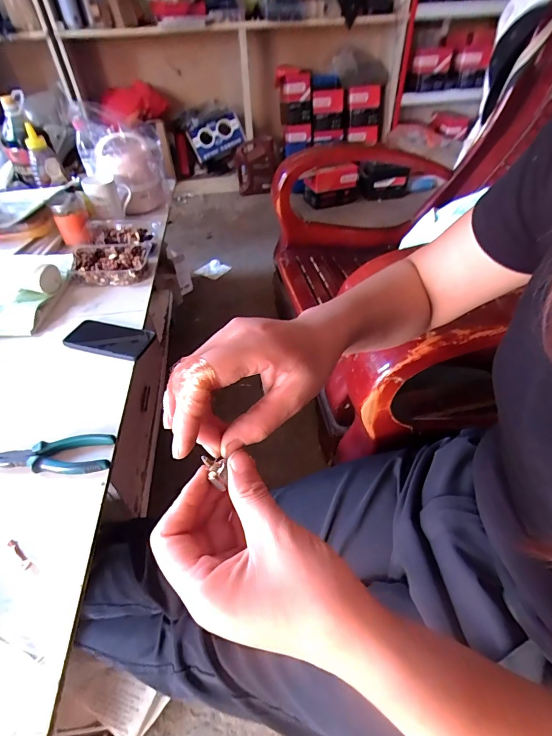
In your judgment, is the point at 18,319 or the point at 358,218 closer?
the point at 18,319

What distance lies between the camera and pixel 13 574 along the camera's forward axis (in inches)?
15.72

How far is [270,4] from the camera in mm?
2009

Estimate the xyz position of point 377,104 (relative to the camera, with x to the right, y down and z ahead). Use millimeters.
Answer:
(648, -1681, 2350)

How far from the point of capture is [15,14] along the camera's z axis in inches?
46.52

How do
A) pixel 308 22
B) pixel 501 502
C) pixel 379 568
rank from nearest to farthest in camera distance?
pixel 501 502 < pixel 379 568 < pixel 308 22

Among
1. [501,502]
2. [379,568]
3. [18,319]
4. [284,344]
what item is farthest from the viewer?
[18,319]

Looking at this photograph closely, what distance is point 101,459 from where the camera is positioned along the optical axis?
0.494 m

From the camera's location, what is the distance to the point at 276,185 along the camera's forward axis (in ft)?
3.647

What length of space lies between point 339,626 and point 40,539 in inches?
15.82

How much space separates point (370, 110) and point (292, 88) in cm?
55.8

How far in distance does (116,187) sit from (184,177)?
1341 mm

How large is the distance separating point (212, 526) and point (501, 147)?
1.308 m

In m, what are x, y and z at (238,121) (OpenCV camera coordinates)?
(-0.232, -1.509, 2.254)

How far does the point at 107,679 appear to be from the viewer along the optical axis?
0.587 m

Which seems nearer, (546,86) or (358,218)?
(546,86)

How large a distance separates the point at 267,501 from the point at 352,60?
278.7cm

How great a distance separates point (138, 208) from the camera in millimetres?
1019

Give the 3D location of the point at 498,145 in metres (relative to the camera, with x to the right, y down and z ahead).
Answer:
(0.648, -0.648, 1.070)

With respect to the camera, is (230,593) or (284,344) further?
(284,344)

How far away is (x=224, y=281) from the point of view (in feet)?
5.316

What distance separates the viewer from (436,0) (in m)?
2.016

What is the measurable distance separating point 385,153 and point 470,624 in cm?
118.1
